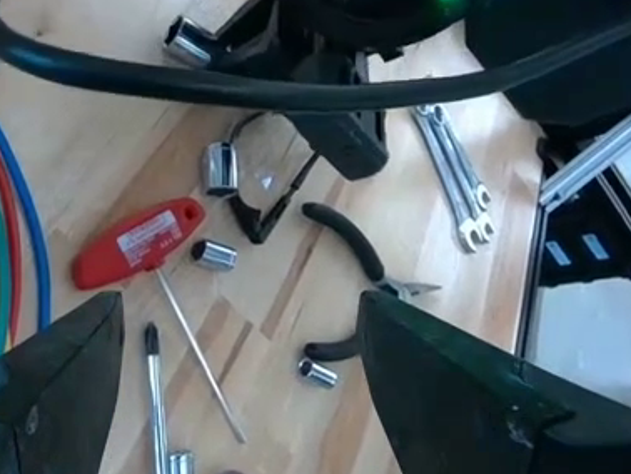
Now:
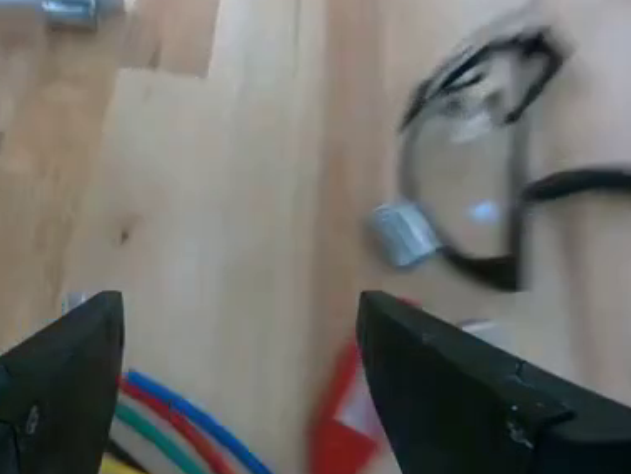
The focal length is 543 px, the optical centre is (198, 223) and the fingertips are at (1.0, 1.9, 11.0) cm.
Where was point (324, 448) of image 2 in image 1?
[92, 256]
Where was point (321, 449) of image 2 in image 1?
[88, 256]
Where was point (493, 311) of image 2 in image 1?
[239, 246]
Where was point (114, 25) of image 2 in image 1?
out of view
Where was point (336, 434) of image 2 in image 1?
[106, 252]
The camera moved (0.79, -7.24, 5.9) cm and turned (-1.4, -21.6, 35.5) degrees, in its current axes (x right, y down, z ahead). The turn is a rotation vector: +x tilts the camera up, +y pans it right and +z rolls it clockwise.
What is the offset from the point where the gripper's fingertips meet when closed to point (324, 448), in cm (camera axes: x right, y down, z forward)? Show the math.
Same point in image 1: (92, 256)
Lens distortion: small
Corrected for the turn = (92, 256) rotated by (1.4, 21.6, -35.5) degrees = (321, 237)
Disparity in y = 237 − 448 = -211 px
Pixels from centre = 237 − 223 = 14 px
Depth = (focal length × move down − pixels from centre × move ahead) ÷ disparity = (543 × (-7.24) − 14 × 5.9) ÷ (-211) = (-3931.32 − 82.6) ÷ (-211) = -4013.92 ÷ (-211) = 19.0 cm
Right of the camera = (x − centre x) × depth ÷ focal length = (324 − 198) × 19.0 ÷ 543 = 4.4 cm
Down from the camera = (y − centre y) × depth ÷ focal length = (448 − 223) × 19.0 ÷ 543 = 7.9 cm
From the fingertips = (right, down, depth) − fingertips = (4.4, 7.9, 19.0) − (1.0, 1.9, 11.0) = (3.4, 6.0, 8.0) cm
Between the fingers? no
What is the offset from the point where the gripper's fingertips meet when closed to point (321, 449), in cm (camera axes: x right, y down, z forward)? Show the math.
Same point in image 1: (88, 256)
Lens distortion: small
Corrected for the turn = (88, 256) rotated by (1.4, 21.6, -35.5) degrees = (318, 239)
Disparity in y = 239 − 449 = -210 px
Pixels from centre = 239 − 223 = 16 px
Depth = (focal length × move down − pixels from centre × move ahead) ÷ disparity = (543 × (-7.24) − 16 × 5.9) ÷ (-210) = (-3931.32 − 94.4) ÷ (-210) = -4025.72 ÷ (-210) = 19.2 cm
Right of the camera = (x − centre x) × depth ÷ focal length = (321 − 198) × 19.2 ÷ 543 = 4.3 cm
Down from the camera = (y − centre y) × depth ÷ focal length = (449 − 223) × 19.2 ÷ 543 = 8.0 cm
From the fingertips = (right, down, depth) − fingertips = (4.3, 8.0, 19.2) − (1.0, 1.9, 11.0) = (3.3, 6.1, 8.2) cm
Between the fingers? no
